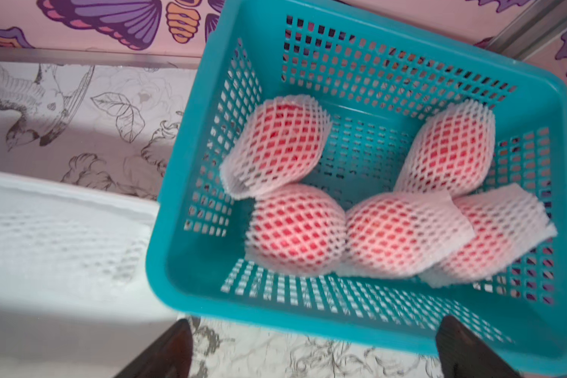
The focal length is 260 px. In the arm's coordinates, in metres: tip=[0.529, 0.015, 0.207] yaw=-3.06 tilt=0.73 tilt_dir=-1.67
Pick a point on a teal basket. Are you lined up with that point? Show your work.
Teal basket: pixel (292, 42)
Where the gripper would land if it went straight down: (293, 293)
Offset right in the picture: about -0.007 m
Offset up in the picture: about 0.224 m
Picture right, in the arm's axes = (cos(yaw), sin(yaw)) = (cos(-3.06), sin(-3.06)) = (-0.997, -0.082)
Picture up, in the arm's axes = (-sin(yaw), cos(yaw)) = (0.082, -0.997)
Move = offset right * picture right + offset up * picture up = -0.007 * (-0.997, -0.082) + 0.224 * (0.082, -0.997) = (0.025, -0.223) m
Goal = tip + move = (0.529, 0.015) + (0.025, -0.223) = (0.554, -0.208) m
Distance to move = sqrt(0.025^2 + (-0.223)^2) = 0.224 m
Lined up (within 0.02 m)? 0.224 >= 0.02, so no
